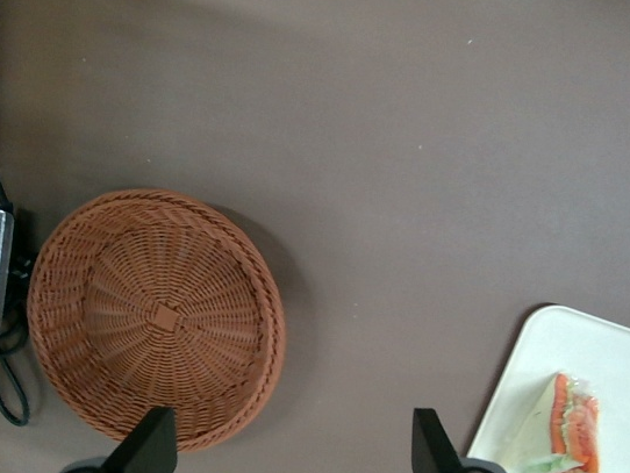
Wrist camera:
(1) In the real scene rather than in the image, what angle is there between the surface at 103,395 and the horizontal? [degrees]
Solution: 59 deg.
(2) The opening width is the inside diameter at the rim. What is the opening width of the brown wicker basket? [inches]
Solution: 10.7 inches.
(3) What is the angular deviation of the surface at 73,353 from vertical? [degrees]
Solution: 31 deg.
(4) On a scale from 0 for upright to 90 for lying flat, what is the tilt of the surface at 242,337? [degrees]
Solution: 85 deg.
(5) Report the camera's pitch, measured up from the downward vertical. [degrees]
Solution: 10 deg.
